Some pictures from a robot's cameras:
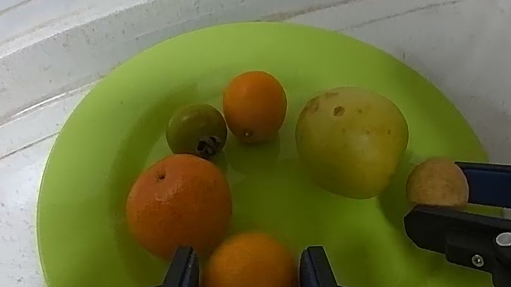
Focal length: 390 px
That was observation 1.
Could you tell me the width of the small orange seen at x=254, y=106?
roughly 31mm
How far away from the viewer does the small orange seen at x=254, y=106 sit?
Estimated at 181mm.
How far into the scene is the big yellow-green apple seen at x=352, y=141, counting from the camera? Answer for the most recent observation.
The depth is 151mm.
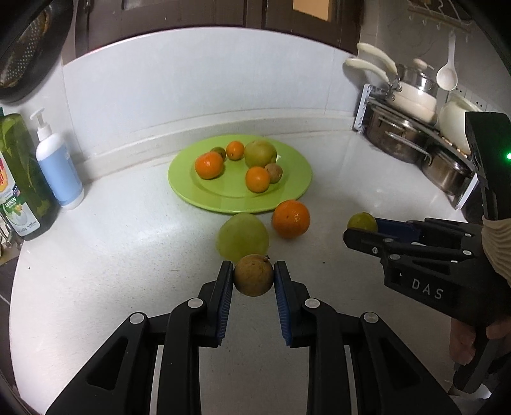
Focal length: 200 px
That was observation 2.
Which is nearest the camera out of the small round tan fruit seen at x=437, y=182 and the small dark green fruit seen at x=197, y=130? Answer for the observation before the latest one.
It looks like the small round tan fruit is nearer.
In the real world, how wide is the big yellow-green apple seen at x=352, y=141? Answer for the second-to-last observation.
47mm, roughly.
